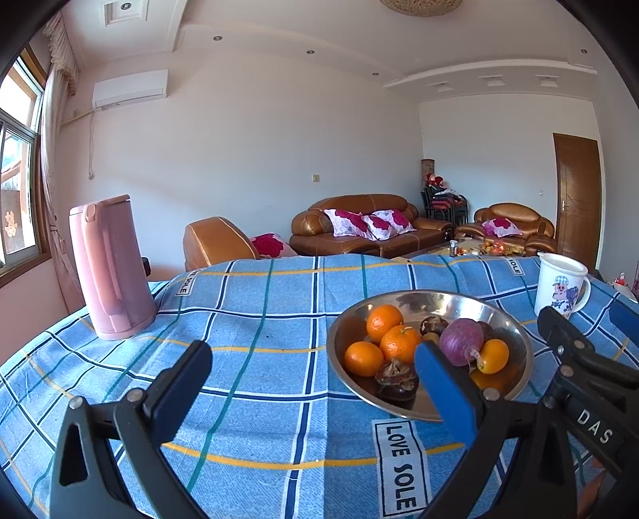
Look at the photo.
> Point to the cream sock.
Not in the image.
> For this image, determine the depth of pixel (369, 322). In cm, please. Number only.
28.1
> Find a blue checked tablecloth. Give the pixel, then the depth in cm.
(260, 311), 37.4 centimetres
